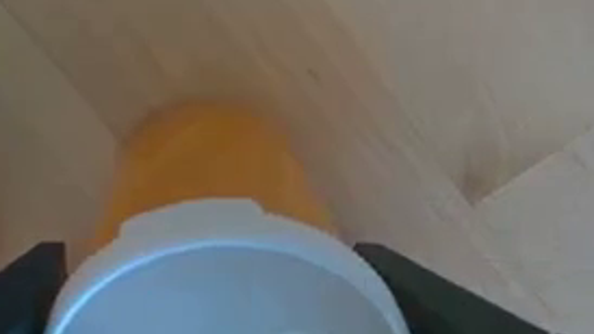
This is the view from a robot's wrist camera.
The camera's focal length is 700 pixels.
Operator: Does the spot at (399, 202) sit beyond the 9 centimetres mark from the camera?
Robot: yes
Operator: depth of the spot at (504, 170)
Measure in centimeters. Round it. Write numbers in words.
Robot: fifteen centimetres
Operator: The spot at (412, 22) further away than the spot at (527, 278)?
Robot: no
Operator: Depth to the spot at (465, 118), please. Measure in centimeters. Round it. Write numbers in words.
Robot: fourteen centimetres
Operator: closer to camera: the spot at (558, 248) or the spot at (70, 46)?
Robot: the spot at (70, 46)
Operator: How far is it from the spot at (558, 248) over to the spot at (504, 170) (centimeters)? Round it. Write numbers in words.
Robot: two centimetres
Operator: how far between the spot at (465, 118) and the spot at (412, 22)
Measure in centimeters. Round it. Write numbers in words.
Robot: two centimetres
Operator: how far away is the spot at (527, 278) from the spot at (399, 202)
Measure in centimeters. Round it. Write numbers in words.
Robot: three centimetres
